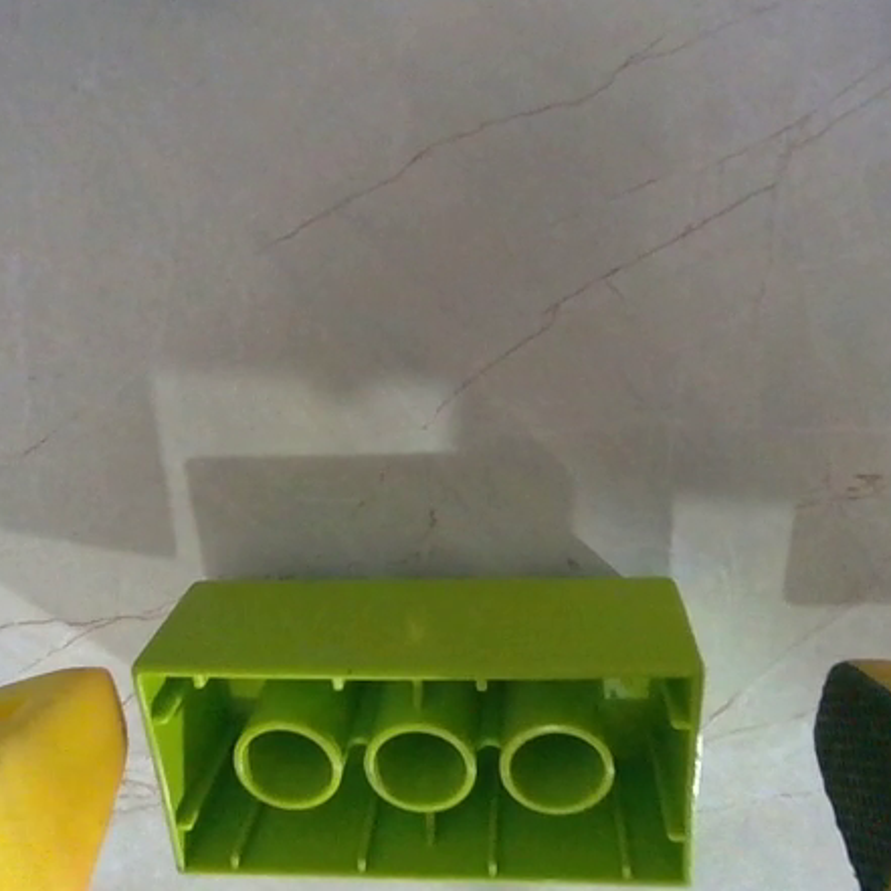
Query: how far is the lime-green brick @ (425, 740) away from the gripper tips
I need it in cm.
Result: 1.0cm
